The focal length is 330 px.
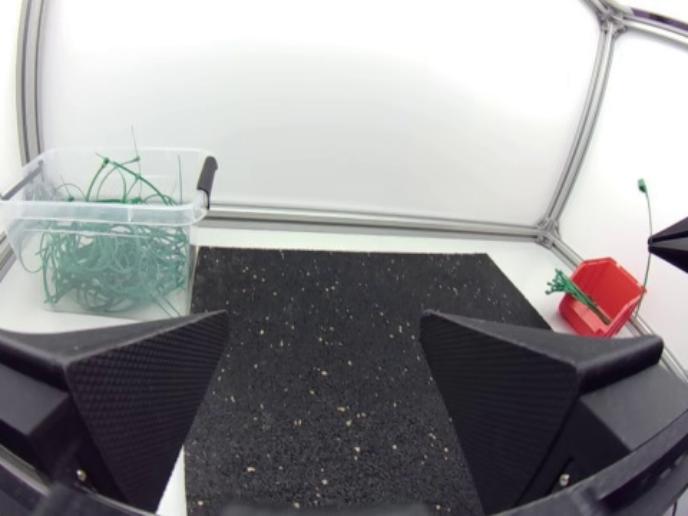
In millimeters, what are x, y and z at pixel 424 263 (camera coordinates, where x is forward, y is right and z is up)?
(613, 156, -11)

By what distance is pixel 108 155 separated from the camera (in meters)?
0.352

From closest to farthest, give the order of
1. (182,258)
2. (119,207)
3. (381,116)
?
(119,207) < (182,258) < (381,116)

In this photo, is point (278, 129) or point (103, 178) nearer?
point (103, 178)

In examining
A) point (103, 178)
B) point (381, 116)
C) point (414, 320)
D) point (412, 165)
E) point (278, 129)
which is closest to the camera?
point (103, 178)

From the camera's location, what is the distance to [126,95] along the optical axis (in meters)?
0.417

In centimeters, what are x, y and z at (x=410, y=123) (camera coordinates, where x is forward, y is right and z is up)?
(60.8, 13.8, 26.8)

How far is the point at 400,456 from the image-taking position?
285mm

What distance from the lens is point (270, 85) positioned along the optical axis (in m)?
0.491

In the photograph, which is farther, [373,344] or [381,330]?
[381,330]

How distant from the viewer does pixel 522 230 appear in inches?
33.55

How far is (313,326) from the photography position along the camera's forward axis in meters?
0.415

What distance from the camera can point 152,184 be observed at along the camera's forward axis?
1.283ft

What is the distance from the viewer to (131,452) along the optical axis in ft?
0.147

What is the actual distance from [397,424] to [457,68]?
2.092 ft

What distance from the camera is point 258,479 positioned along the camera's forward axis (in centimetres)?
23.5

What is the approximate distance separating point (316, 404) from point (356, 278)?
0.242 metres

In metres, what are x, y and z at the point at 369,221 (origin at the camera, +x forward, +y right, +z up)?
(0.672, 0.052, 0.076)

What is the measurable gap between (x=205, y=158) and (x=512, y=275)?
2.174 ft

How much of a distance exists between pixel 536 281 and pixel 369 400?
21.95 inches

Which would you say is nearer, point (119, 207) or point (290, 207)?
point (119, 207)

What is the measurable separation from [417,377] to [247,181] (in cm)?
45.5

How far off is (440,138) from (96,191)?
0.647 metres
